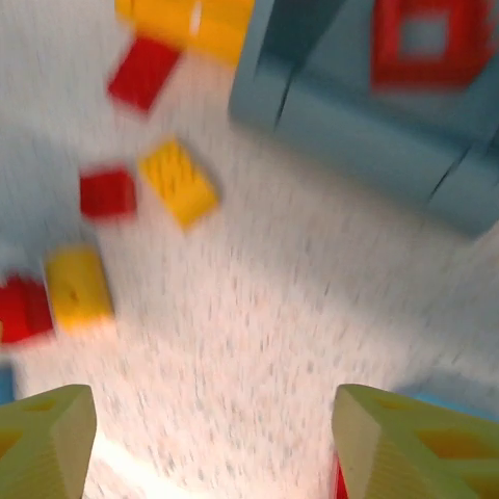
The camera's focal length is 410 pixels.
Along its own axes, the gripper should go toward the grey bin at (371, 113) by 3 in to the right and 2 in up.
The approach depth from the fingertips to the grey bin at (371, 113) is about 6 in.
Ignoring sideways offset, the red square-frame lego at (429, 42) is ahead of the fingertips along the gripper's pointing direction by 9 in.
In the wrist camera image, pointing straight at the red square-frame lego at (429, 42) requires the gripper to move up.
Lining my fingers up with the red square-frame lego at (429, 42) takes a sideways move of 6 in to the right.
